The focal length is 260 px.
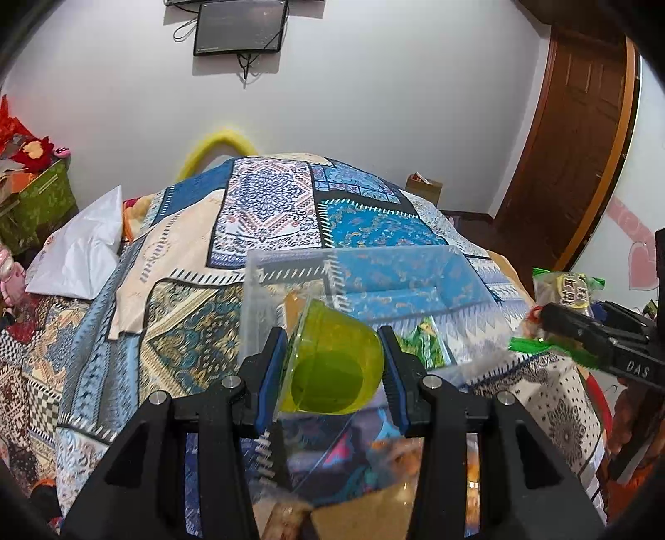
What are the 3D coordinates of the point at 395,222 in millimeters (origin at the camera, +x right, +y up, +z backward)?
(117, 85, -464)

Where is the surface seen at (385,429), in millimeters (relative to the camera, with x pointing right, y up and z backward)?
(47, -146, -195)

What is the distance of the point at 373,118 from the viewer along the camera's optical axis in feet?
3.92

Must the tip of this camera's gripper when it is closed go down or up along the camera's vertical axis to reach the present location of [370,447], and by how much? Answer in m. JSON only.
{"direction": "down", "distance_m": 0.122}

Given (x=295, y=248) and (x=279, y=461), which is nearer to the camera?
(x=279, y=461)

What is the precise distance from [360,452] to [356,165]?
141.5cm

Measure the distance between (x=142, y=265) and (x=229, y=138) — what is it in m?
1.00

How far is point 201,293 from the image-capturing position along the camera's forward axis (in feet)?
0.98

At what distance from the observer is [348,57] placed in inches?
36.78

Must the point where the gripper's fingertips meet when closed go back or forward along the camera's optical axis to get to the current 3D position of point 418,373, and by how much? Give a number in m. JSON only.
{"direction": "back", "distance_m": 0.049}

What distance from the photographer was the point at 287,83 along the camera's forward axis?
0.97 metres

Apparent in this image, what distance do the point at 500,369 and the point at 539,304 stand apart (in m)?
0.14

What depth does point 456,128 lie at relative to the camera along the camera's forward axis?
1337 mm

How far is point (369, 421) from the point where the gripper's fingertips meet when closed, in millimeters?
130

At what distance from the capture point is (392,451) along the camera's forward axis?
0.15m

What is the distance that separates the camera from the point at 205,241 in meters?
0.34

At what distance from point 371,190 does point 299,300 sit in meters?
0.35

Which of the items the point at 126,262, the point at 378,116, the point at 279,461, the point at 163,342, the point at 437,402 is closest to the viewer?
the point at 437,402

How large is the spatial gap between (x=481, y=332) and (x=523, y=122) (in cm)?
209.4

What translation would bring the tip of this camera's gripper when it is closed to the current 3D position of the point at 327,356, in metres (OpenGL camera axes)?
(-0.002, 0.001, 0.038)

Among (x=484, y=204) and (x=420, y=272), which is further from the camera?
(x=484, y=204)

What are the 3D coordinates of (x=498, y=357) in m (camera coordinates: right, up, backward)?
(0.213, -0.115, -0.264)

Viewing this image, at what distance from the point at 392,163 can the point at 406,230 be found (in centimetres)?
116.3

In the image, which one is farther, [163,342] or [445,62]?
[445,62]

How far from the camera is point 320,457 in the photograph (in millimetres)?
172

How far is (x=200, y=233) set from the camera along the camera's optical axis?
345 millimetres

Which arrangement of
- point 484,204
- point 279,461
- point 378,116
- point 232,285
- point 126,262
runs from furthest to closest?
point 484,204
point 378,116
point 126,262
point 232,285
point 279,461
